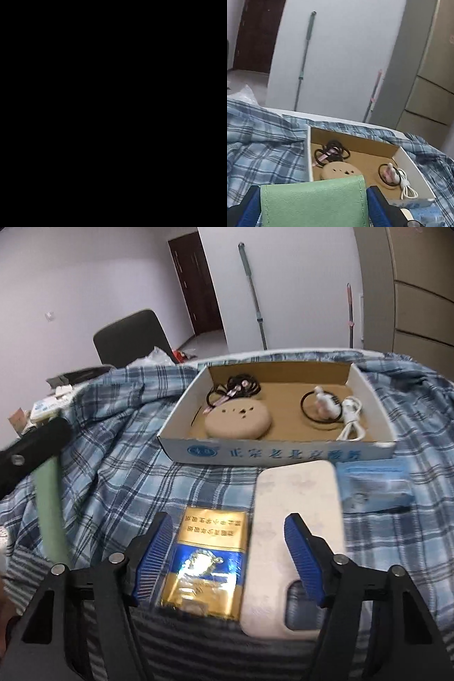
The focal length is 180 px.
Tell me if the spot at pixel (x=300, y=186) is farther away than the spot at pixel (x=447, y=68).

No

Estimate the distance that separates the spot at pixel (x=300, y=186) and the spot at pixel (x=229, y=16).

147.6 inches

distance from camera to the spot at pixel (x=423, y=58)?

42.1 inches

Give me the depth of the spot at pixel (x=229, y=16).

103.2 inches

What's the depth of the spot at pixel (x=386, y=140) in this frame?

20.6 inches

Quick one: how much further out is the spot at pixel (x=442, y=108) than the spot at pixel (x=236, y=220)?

45.9 inches

